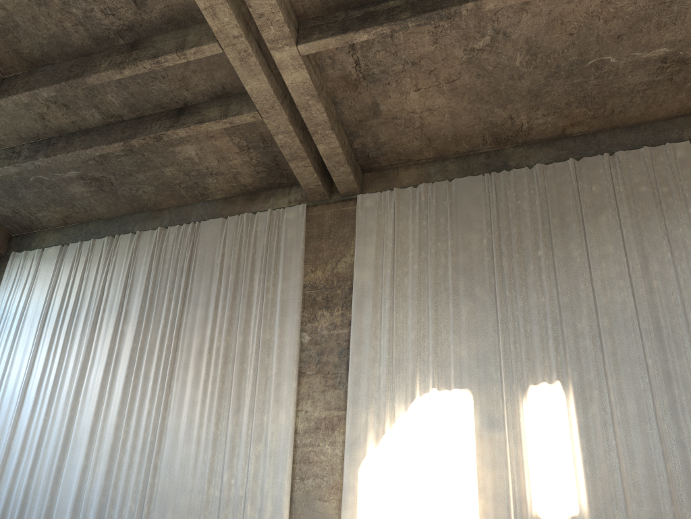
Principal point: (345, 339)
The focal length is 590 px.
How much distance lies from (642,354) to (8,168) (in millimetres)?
12071

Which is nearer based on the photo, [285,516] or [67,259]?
[285,516]

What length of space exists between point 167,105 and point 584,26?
7.13m

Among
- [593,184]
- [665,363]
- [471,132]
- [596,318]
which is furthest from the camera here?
[471,132]

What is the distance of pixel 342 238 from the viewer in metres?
11.8

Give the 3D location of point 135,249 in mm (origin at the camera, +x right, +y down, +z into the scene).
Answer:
(-4642, -2008, 13138)

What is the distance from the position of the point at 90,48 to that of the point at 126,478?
737 centimetres

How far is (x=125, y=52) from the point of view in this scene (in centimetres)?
957

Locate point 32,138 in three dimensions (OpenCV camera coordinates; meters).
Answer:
(-6.19, -3.98, 11.73)

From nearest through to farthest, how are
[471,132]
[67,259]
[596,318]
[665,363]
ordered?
[665,363] < [596,318] < [471,132] < [67,259]

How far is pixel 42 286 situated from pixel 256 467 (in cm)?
730

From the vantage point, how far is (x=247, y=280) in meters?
11.8

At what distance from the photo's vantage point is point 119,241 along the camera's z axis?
528 inches

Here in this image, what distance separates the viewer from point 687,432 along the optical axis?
8.33 meters

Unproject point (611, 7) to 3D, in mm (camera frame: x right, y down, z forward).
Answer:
(3939, -4906, 8775)

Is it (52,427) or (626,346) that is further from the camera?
(52,427)

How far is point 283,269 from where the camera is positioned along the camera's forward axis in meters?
11.7

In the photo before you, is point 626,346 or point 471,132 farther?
point 471,132

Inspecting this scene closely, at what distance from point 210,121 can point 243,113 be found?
639 millimetres

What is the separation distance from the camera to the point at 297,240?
11.9m

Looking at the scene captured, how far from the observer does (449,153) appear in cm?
1166

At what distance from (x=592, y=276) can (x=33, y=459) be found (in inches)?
427

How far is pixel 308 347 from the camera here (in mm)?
10969
